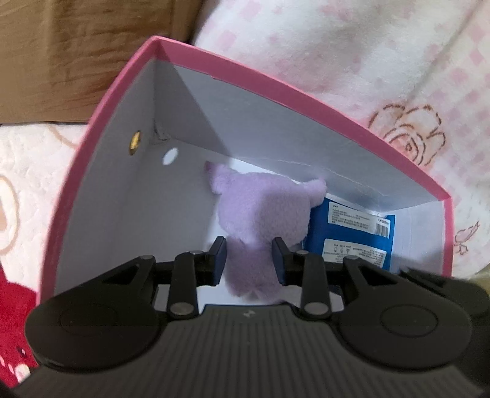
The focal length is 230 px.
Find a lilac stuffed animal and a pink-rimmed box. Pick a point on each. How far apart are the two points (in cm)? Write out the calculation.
Lilac stuffed animal: at (261, 208), depth ≈ 16.4 cm
Pink-rimmed box: at (198, 107), depth ≈ 14.0 cm
Offset in the image plane ≈ 7.8 cm
Depth offset = 16.4 − 14.0 = 2.4 cm
Straight-line distance = √(offset in the image plane² + depth offset²) = √(7.8² + 2.4²) = 8.2 cm
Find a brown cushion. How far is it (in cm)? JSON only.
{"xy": [80, 51], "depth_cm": 9.9}
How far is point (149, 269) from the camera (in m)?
0.079
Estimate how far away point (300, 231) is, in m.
0.175
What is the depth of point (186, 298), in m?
0.065
